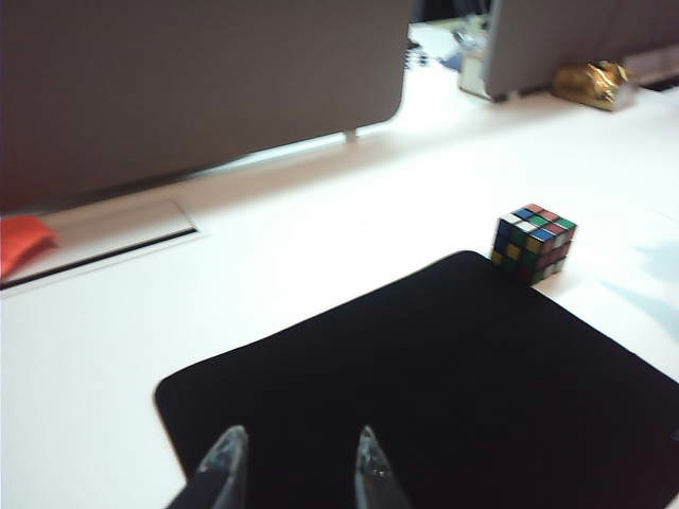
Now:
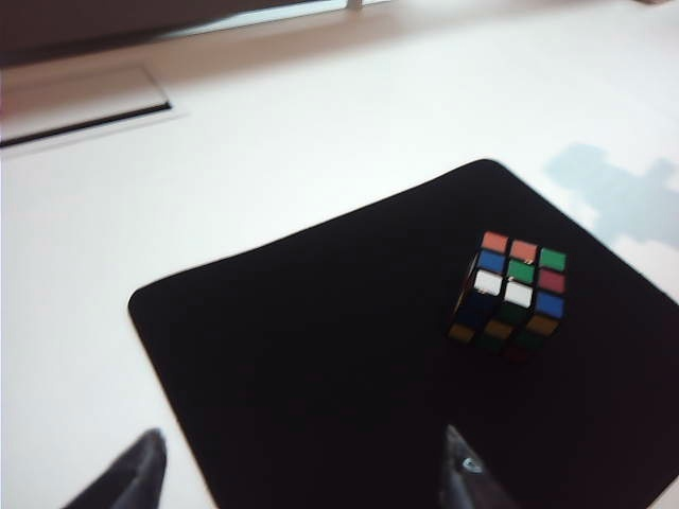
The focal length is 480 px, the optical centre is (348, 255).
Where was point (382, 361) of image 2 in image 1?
[377, 429]
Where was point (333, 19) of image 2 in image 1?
[334, 150]
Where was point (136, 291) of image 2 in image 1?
[164, 378]
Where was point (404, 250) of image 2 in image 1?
[397, 332]
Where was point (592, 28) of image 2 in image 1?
[563, 135]
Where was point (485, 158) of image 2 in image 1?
[466, 250]
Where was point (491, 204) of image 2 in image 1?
[475, 287]
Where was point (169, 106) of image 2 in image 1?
[195, 230]
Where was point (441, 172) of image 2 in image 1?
[430, 264]
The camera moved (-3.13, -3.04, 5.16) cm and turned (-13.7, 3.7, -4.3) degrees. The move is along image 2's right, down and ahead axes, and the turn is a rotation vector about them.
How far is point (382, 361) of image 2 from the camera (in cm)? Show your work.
Match in image 1: (377, 429)
Lens distortion: small
Corrected for the turn = (377, 429) rotated by (13.7, -3.7, 4.3) degrees = (337, 308)
Disparity in y = 308 - 361 = -53 px
Pixels from centre = 308 - 255 = 53 px
Depth = (focal length * move down - pixels from centre * move ahead) / disparity = (480 * (-3.04) - 53 * 5.16) / (-53) = (-1459.2 - 273.48) / (-53) = -1732.68 / (-53) = 32.7 cm
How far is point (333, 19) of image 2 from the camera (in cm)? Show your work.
Match in image 1: (334, 150)
Lens distortion: small
Corrected for the turn = (334, 150) rotated by (13.7, -3.7, 4.3) degrees = (313, 18)
Disparity in x = 313 - 333 = -20 px
Pixels from centre = 313 - 348 = -35 px
Depth = (focal length * move right - pixels from centre * move ahead) / disparity = (480 * (-3.13) - (-35) * 5.16) / (-20) = (-1502.4 - (-180.6)) / (-20) = -1321.8 / (-20) = 66.1 cm
